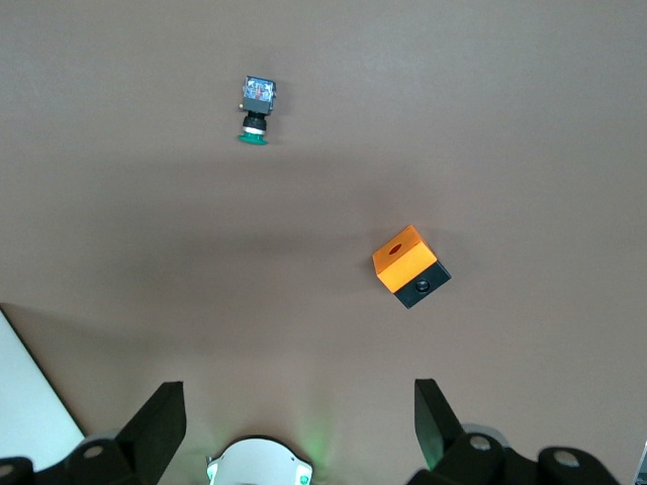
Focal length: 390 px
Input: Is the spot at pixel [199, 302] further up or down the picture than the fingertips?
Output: up
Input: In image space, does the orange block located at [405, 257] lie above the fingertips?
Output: yes
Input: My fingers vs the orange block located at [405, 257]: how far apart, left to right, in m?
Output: 0.114 m to the right
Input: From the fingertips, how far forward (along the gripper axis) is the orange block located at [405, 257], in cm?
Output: 32.9 cm
